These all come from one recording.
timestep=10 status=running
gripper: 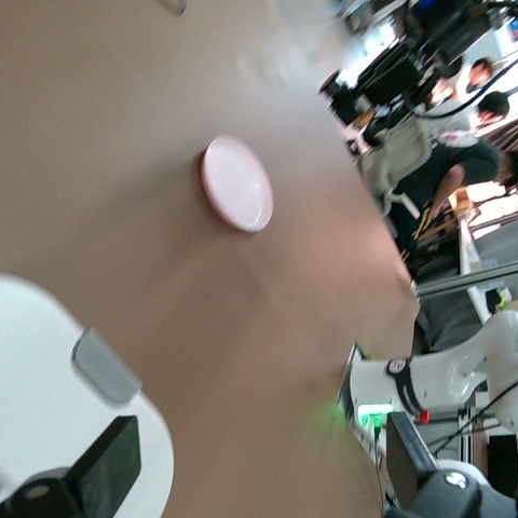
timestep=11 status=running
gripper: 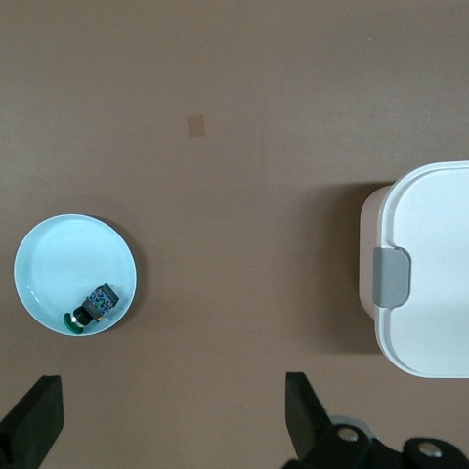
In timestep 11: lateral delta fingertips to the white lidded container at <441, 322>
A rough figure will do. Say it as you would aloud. right twenty-seven centimetres
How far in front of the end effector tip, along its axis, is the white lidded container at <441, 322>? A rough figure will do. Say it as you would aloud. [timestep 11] twenty-four centimetres
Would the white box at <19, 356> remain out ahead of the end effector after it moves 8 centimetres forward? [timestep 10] yep
